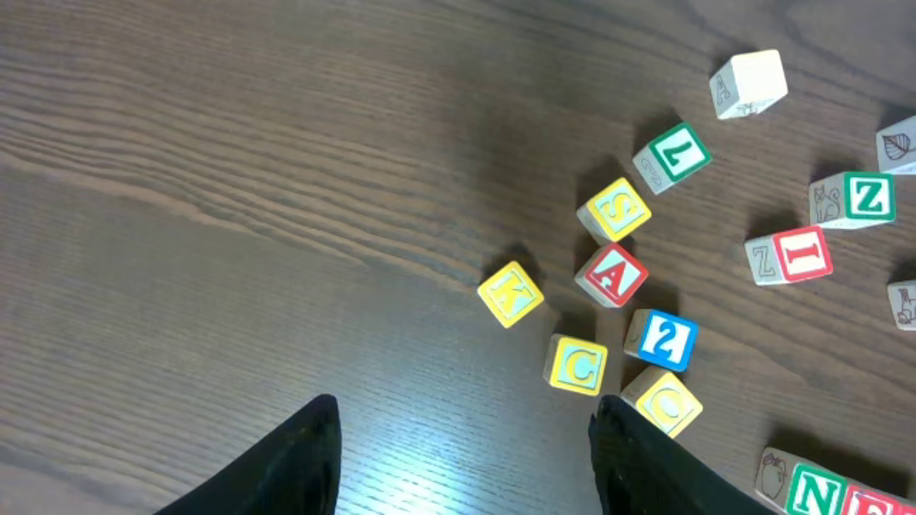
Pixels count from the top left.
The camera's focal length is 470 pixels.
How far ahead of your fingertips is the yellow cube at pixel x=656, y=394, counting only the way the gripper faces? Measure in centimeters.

Close to 13.8cm.

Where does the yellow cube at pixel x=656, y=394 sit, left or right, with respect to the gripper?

Looks like right.

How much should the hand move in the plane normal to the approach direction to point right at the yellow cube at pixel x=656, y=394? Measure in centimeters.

It's 11.5cm right and 11.9cm down.

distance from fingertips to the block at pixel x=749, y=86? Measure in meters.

About 0.299m.

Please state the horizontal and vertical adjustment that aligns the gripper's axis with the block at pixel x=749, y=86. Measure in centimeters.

Move 18.0cm right and 4.2cm up.

